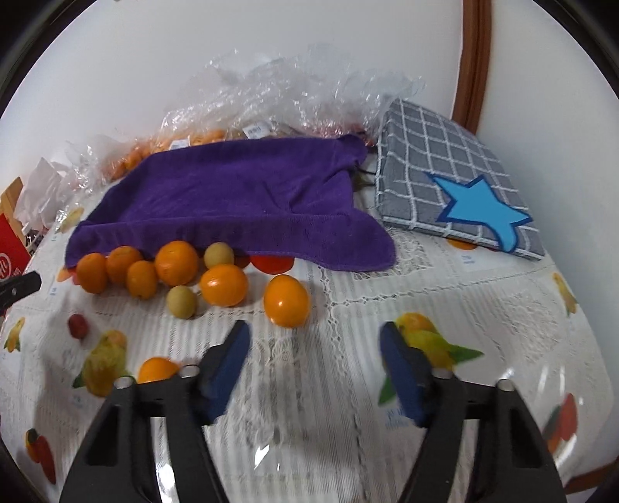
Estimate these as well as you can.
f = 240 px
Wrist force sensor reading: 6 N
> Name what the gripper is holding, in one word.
Nothing
> Give your best guess for how wide the orange at [286, 300] is. Give it in centimeters. Roughly is fine. Leave out the unit.
3
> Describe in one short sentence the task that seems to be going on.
The gripper seems to be picking up or sorting small fruits on a table.
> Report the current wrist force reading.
6 N
> Please compare the table at [445, 279] and the orange at [286, 300] and say which is nearer to the camera.
orange
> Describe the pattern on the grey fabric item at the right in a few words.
White grid lines with a blue star
